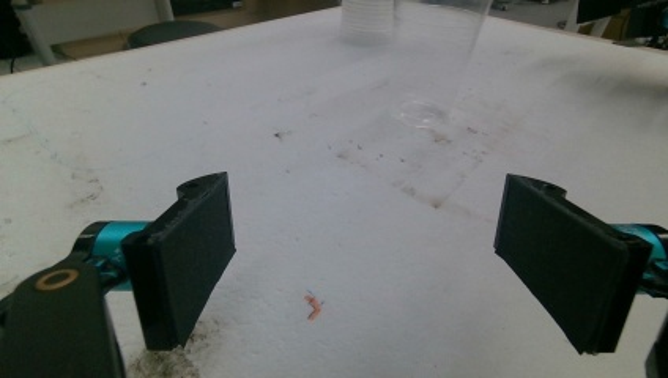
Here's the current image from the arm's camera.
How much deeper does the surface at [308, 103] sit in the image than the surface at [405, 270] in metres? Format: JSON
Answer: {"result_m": 0.131}
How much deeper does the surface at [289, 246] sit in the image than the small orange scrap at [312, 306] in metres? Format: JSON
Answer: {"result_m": 0.025}
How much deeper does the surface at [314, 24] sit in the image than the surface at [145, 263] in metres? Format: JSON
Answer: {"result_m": 0.422}
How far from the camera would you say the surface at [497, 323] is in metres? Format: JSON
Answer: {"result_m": 0.139}
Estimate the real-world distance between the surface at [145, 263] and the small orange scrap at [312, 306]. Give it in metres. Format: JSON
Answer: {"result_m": 0.087}
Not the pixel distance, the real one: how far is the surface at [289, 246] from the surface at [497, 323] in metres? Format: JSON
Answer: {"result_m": 0.096}
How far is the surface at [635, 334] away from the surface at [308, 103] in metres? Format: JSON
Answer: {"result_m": 0.246}
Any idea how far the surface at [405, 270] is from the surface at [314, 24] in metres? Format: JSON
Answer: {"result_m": 0.433}
